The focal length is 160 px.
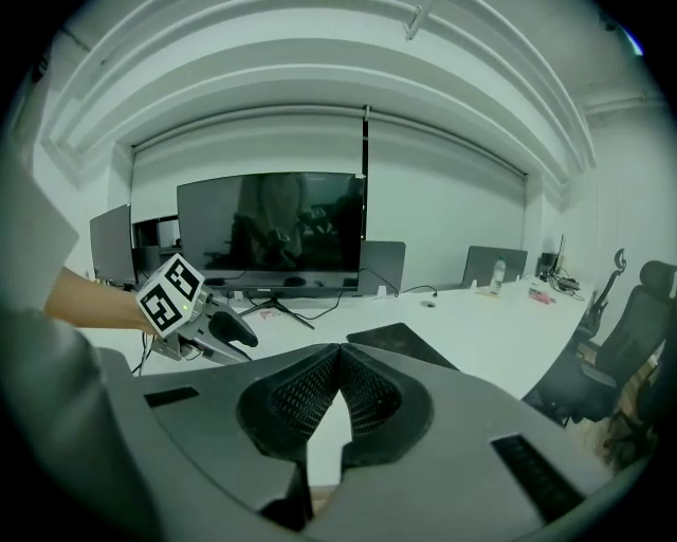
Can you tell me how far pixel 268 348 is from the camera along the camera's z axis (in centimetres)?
38.4

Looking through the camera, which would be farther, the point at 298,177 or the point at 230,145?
the point at 230,145

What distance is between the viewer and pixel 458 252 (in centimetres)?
102.4

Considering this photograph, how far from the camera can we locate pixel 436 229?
0.96 metres

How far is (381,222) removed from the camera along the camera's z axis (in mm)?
914

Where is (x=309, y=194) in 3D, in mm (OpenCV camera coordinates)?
(-85, -210, 432)

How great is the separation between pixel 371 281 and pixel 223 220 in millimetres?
597

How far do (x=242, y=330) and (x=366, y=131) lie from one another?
1114mm

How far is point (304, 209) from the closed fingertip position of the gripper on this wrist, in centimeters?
41.3

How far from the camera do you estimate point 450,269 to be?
1045 millimetres

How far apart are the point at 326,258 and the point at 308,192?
0.669 ft

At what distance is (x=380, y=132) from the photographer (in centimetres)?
78.4

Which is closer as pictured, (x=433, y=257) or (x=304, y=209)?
(x=304, y=209)

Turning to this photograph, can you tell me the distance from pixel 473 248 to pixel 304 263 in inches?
34.14

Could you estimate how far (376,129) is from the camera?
777mm

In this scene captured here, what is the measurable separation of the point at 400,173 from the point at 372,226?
1.230ft

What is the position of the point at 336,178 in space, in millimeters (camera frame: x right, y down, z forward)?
(-6, -257, 427)

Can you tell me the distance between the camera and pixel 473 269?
0.75m

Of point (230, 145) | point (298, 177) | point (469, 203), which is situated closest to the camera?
point (298, 177)

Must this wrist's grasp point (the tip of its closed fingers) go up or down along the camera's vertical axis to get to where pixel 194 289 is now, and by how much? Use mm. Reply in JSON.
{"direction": "up", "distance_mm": 21}

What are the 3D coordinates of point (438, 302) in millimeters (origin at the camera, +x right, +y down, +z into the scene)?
(452, 157, 654)

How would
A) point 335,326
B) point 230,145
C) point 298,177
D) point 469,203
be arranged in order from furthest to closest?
point 469,203, point 230,145, point 335,326, point 298,177

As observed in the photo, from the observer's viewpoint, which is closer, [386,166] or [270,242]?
[270,242]

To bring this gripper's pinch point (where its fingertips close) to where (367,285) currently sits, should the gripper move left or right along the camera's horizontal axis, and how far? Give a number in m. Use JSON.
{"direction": "right", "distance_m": 0.131}

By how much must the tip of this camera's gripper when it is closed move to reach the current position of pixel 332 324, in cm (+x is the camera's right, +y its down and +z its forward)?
(-1.4, 13.3, 40.2)

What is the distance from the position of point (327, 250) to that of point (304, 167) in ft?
2.02

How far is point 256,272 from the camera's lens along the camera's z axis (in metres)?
0.47
